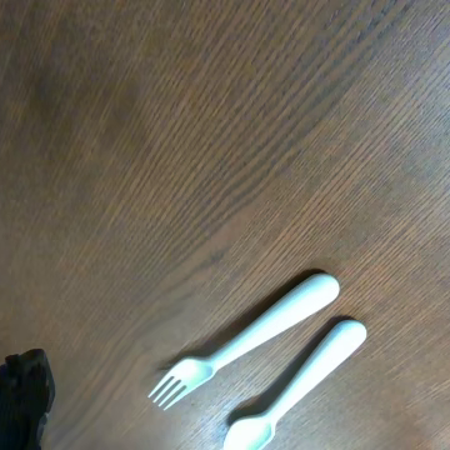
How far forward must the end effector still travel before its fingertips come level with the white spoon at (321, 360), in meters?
0.136

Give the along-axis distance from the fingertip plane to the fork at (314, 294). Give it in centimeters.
13.4

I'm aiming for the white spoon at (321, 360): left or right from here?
right

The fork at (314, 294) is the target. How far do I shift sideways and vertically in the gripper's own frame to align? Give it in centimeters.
right 4.0 and down 7.0

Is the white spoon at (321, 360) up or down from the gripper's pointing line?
down

